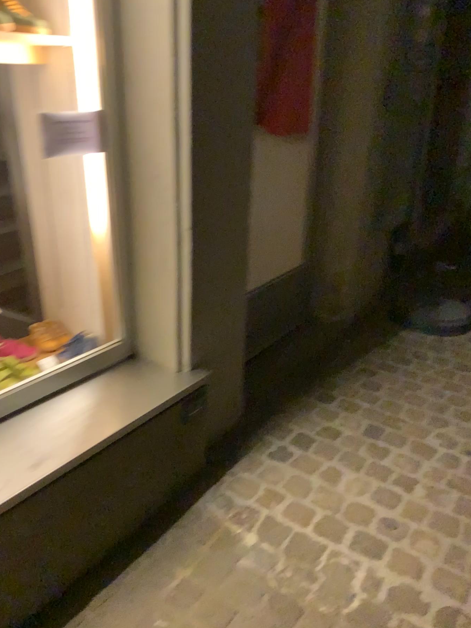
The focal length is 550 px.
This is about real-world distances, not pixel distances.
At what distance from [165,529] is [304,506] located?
0.46 m

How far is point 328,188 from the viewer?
113 inches

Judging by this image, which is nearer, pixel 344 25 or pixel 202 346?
pixel 202 346

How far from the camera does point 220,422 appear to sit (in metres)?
2.15

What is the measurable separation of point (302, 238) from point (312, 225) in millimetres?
109

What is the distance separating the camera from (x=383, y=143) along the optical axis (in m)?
2.82

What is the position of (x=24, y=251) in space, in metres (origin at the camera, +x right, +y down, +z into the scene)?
(-0.80, -0.24, 2.09)

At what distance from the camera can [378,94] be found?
272cm

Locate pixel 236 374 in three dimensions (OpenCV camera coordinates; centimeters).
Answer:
(0, 24, 214)

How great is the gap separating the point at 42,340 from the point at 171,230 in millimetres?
642

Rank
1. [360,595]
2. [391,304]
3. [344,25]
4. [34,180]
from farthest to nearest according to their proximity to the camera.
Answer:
[391,304] > [344,25] > [34,180] > [360,595]

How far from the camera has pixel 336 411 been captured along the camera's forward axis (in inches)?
92.6

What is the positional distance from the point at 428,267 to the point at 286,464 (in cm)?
206

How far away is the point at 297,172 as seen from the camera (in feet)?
9.24

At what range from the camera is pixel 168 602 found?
1510mm

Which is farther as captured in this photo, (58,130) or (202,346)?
(202,346)

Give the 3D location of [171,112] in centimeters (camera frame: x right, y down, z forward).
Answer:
(-19, -58, 160)

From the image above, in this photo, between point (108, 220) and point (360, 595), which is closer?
point (360, 595)

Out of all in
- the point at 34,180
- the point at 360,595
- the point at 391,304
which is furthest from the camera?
the point at 391,304

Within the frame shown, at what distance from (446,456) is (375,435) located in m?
0.27

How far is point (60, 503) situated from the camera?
144cm

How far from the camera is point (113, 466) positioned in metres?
1.59

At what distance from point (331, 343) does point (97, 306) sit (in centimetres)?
139
